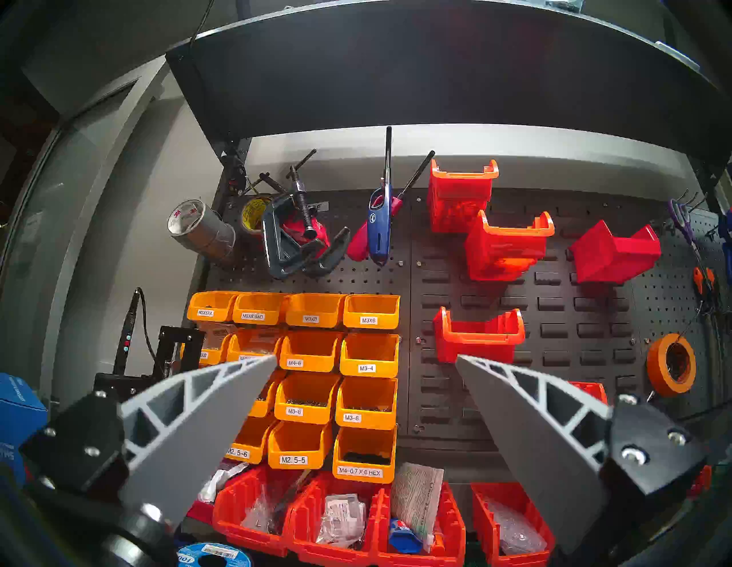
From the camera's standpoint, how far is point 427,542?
277 mm

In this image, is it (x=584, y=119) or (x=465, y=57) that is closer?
(x=465, y=57)

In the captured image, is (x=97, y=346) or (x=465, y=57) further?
(x=97, y=346)

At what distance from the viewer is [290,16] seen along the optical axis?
409 mm

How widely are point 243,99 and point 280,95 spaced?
9.2 centimetres

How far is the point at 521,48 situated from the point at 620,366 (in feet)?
2.056

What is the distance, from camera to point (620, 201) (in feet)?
1.759

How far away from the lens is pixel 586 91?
18.95 inches

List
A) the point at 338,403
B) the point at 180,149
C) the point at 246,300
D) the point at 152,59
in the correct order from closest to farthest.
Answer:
the point at 338,403, the point at 246,300, the point at 180,149, the point at 152,59

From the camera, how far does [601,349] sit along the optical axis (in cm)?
45.6

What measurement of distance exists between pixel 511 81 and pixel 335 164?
0.491m

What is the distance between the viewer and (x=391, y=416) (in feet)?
1.320

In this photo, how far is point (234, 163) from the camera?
2.336 feet

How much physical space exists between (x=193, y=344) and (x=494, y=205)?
2.078 ft

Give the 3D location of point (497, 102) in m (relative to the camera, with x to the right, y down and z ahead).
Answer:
(0.293, -0.406, 0.560)

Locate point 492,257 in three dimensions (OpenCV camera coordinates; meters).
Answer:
(0.189, -0.041, 0.404)

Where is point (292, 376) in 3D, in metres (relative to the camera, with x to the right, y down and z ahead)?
(-0.125, 0.158, 0.469)

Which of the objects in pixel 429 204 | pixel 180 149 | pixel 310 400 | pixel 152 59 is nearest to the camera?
pixel 310 400

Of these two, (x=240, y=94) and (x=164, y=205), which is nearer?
(x=240, y=94)

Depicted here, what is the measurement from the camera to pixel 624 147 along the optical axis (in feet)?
2.270

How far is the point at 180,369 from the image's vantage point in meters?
0.420

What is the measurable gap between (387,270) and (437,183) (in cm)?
19.6

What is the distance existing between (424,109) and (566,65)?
31.4 cm
